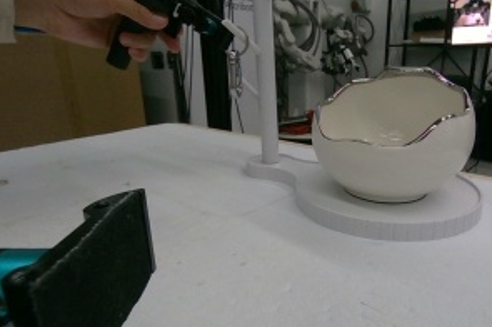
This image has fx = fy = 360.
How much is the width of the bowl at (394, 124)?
I'd put it at 12.2 centimeters.
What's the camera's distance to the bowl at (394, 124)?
Its depth is about 34.5 centimeters.
